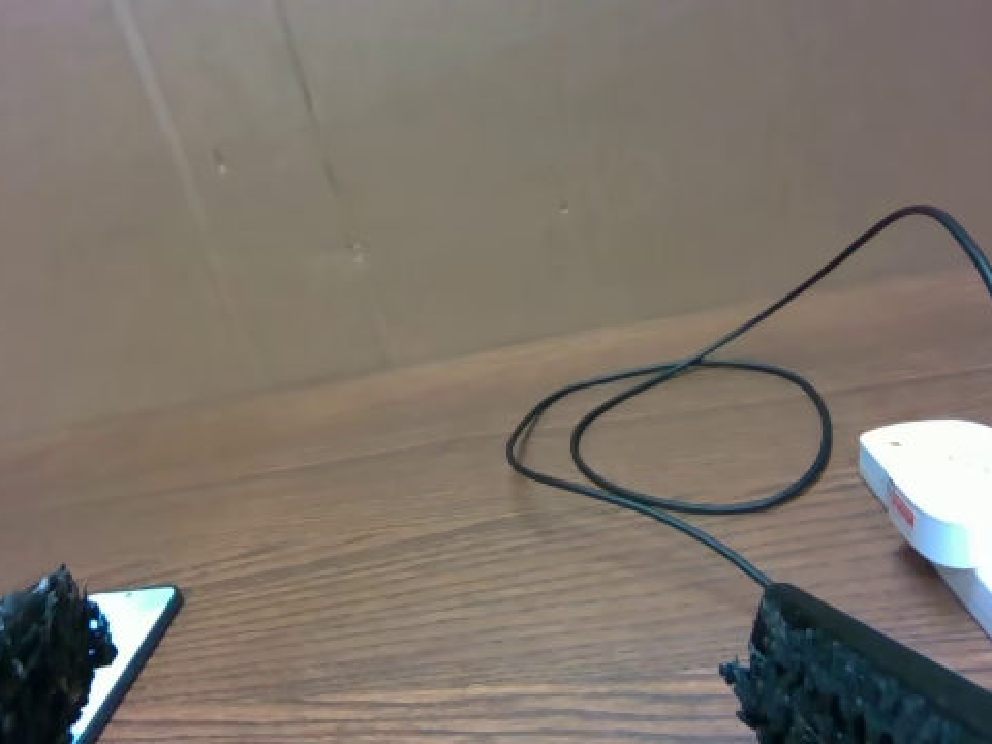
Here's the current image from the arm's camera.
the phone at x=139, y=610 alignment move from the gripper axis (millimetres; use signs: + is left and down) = [+178, +231]
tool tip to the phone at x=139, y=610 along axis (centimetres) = 23.5
